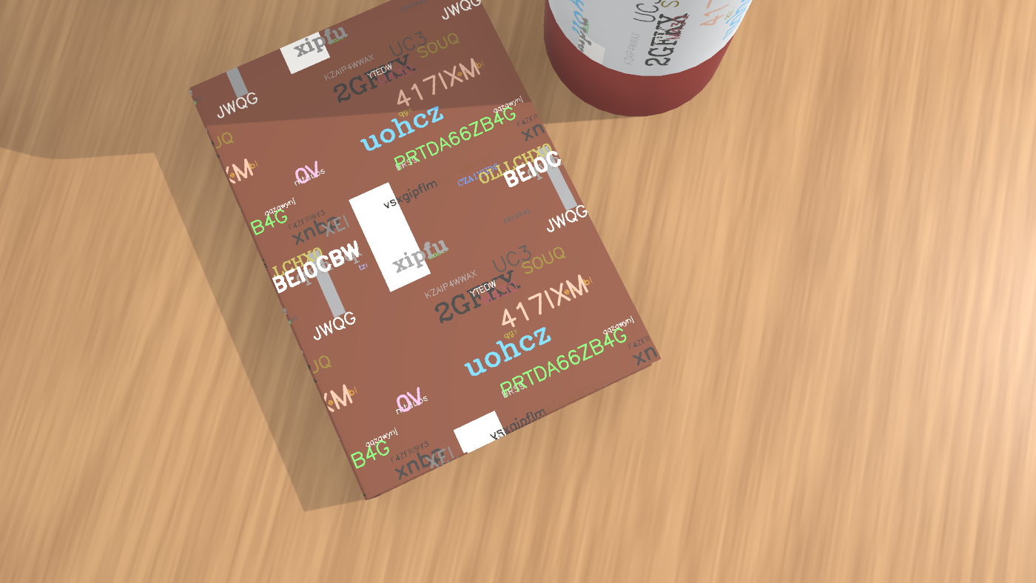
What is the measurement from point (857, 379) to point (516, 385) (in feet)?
0.441

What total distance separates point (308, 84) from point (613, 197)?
12.7 cm

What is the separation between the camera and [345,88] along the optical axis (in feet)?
1.121

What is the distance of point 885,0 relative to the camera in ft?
1.226

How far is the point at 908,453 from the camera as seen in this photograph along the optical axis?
13.37 inches

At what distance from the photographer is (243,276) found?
35.3 cm

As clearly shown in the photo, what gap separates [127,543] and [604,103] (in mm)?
250

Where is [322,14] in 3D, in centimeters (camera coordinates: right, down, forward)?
(-8.2, -11.6, 37.4)

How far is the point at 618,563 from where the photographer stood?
33.3 cm

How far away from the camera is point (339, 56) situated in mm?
344

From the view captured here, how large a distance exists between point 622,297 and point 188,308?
17.0 centimetres

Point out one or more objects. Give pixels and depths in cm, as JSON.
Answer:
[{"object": "book", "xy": [420, 235], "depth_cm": 33.1}]

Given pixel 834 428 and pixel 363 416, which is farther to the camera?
pixel 834 428

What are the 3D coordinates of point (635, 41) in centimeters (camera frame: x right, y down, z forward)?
(4.0, -8.5, 30.0)

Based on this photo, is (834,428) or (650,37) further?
(834,428)

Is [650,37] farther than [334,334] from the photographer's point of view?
No

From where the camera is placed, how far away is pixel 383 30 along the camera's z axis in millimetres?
346

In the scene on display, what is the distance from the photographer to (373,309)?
1.070ft
